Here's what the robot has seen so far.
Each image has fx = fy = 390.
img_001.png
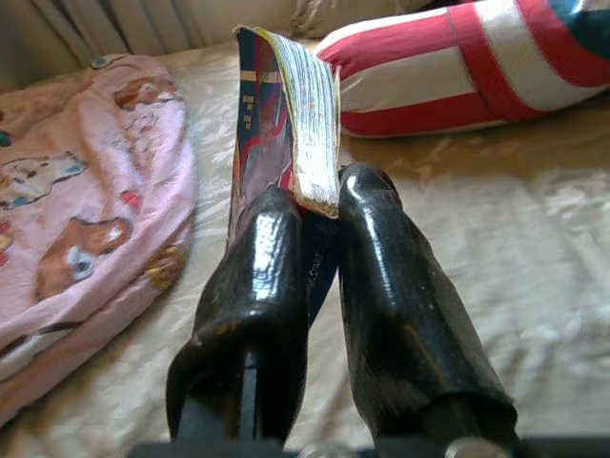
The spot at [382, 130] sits 68 centimeters from the camera.
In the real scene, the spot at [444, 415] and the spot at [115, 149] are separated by 86 centimeters, point to point.
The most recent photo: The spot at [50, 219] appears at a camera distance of 68 centimeters.
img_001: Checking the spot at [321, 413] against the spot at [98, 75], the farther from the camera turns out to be the spot at [98, 75].
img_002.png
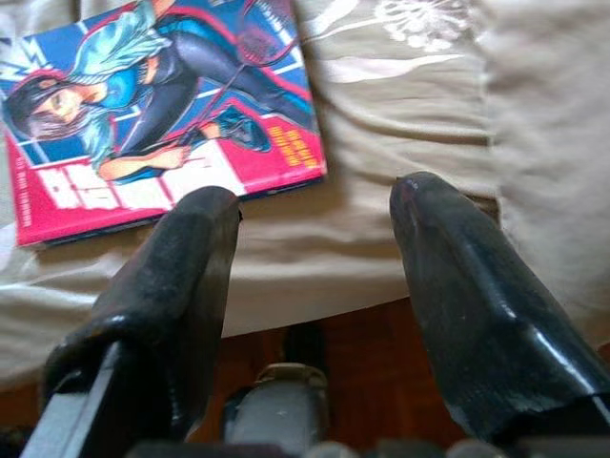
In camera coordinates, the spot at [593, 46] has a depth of 16 centimeters.
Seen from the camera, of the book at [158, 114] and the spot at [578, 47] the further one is the book at [158, 114].
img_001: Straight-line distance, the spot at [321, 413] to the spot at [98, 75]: 100 centimeters.
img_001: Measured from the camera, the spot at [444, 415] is 6 centimeters away.
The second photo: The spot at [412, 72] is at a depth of 24 centimeters.
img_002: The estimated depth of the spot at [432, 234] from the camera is 7 centimeters.
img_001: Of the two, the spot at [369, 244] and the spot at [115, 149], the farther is the spot at [115, 149].
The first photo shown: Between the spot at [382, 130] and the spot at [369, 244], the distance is 66 centimeters.
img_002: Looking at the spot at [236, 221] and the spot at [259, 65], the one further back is the spot at [259, 65].
